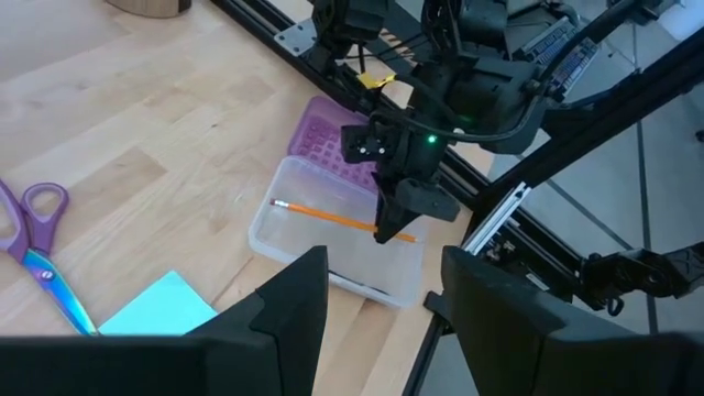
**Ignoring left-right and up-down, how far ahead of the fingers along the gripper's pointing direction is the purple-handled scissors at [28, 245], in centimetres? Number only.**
18.7

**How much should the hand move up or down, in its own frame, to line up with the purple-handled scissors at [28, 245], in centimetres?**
down: 9.1

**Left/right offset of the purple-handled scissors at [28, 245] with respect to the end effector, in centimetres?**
left: 30.5

